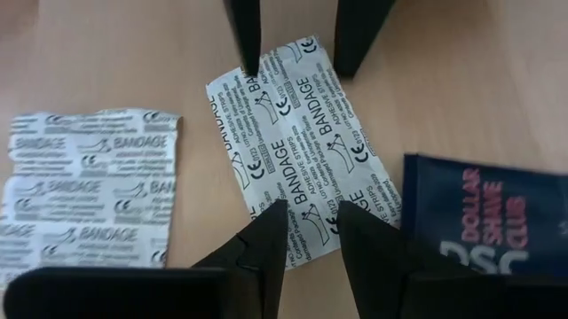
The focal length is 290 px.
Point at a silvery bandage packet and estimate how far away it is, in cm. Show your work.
Pixel: (306, 162)
Edge pixels: (239, 185), (359, 125)
Size in the image = √((359 - 239)² + (185 - 125)²) = 134 px
Physical size ≈ 5.4 cm
Distance = focal length · physical size / size in the image = 290 · 5.4 / 134 = 11.7 cm
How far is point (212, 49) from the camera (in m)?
0.132
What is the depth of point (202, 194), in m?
0.119
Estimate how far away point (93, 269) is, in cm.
3.6
